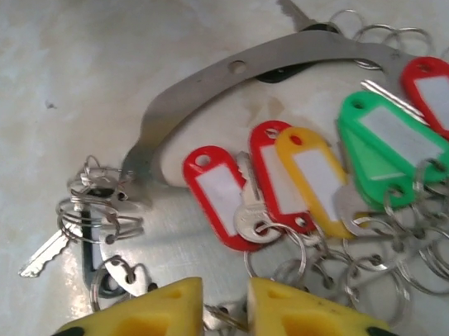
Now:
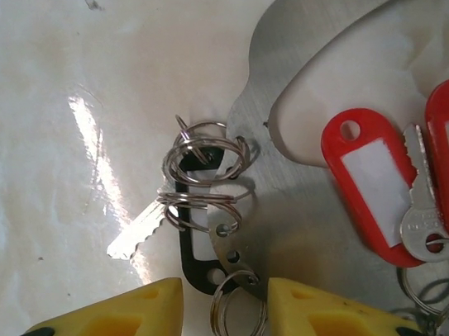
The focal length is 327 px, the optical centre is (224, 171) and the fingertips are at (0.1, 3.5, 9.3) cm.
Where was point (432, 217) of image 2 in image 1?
[258, 210]
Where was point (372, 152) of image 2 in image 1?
[218, 172]
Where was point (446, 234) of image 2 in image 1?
[269, 221]
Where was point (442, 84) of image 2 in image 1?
[258, 126]
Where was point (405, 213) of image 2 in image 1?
[239, 209]
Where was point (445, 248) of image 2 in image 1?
[269, 231]
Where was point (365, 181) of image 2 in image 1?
[213, 192]
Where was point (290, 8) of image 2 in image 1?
[168, 96]
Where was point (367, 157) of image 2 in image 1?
[214, 176]
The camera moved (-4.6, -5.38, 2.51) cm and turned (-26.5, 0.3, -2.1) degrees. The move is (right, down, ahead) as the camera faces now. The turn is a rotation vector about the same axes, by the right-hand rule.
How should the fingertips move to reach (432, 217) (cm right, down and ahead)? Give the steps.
Same point in image 1: (258, 210)
Lens distortion: small
Corrected for the turn = (258, 210) rotated by (26.5, -0.3, 2.1) degrees = (259, 55)
Disparity in x = 259 − 432 = -173 px
Pixels from centre = 259 − 224 = 35 px
Depth = (focal length × move right − pixels from centre × move ahead) ÷ disparity = (327 × (-4.6) − 35 × 2.51) ÷ (-173) = (-1504.2 − 87.85) ÷ (-173) = -1592.05 ÷ (-173) = 9.2 cm
Right of the camera = (x − centre x) × depth ÷ focal length = (432 − 224) × 9.2 ÷ 327 = 5.9 cm
Down from the camera = (y − centre y) × depth ÷ focal length = (217 − 171) × 9.2 ÷ 327 = 1.3 cm
From the fingertips = (right, down, depth) − fingertips = (5.9, 1.3, 9.2) − (0.1, 3.5, 9.3) = (5.8, -2.2, -0.1) cm
If I closed now, would that point be between the fingertips? no
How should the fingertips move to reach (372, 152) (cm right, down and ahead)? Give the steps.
Same point in image 1: (218, 172)
Lens distortion: small
Corrected for the turn = (218, 172) rotated by (26.5, -0.3, 2.1) degrees = (218, 9)
Disparity in x = 218 − 372 = -154 px
Pixels from centre = 218 − 224 = -6 px
Depth = (focal length × move right − pixels from centre × move ahead) ÷ disparity = (327 × (-4.6) − (-6) × 2.51) ÷ (-154) = (-1504.2 − (-15.06)) ÷ (-154) = -1489.14 ÷ (-154) = 9.7 cm
Right of the camera = (x − centre x) × depth ÷ focal length = (372 − 224) × 9.7 ÷ 327 = 4.4 cm
Down from the camera = (y − centre y) × depth ÷ focal length = (152 − 171) × 9.7 ÷ 327 = -0.6 cm
From the fingertips = (right, down, depth) − fingertips = (4.4, -0.6, 9.7) − (0.1, 3.5, 9.3) = (4.3, -4.1, 0.4) cm
If I closed now, would that point be between the fingertips? no
